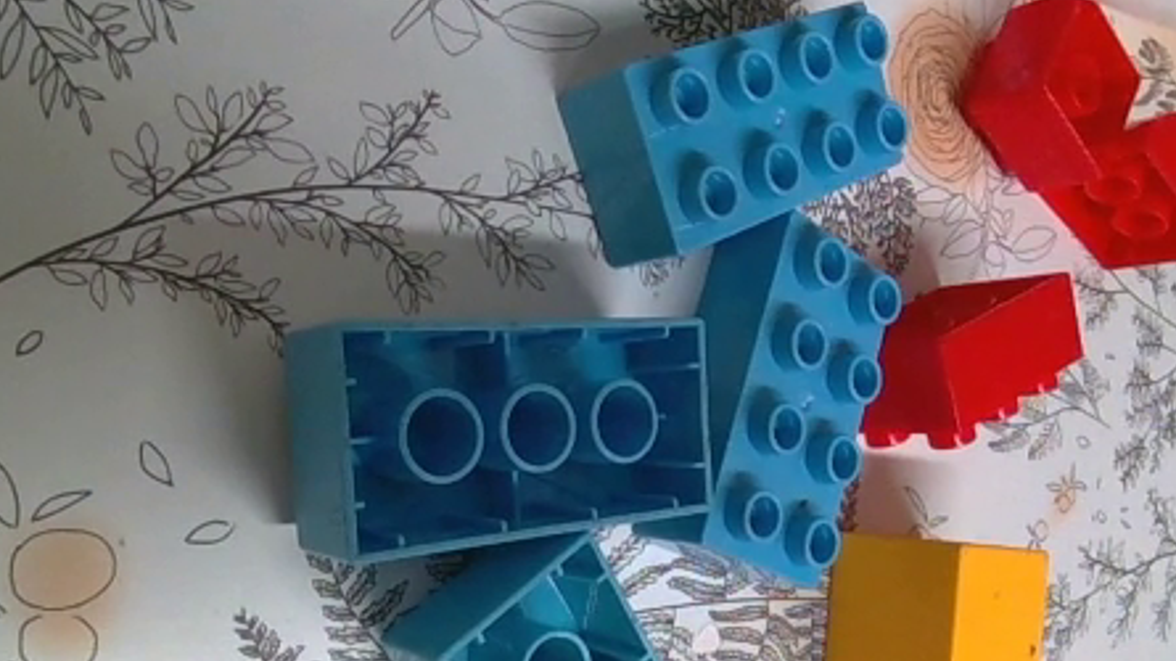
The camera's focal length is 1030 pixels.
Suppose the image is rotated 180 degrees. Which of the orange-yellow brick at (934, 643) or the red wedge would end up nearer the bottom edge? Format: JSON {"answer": "the red wedge"}
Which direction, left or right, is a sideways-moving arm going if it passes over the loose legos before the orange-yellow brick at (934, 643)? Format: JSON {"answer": "right"}
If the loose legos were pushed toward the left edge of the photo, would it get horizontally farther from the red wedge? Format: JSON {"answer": "yes"}
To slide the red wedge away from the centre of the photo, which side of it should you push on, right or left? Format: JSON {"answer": "left"}
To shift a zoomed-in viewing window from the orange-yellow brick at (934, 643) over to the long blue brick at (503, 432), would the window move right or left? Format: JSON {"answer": "left"}
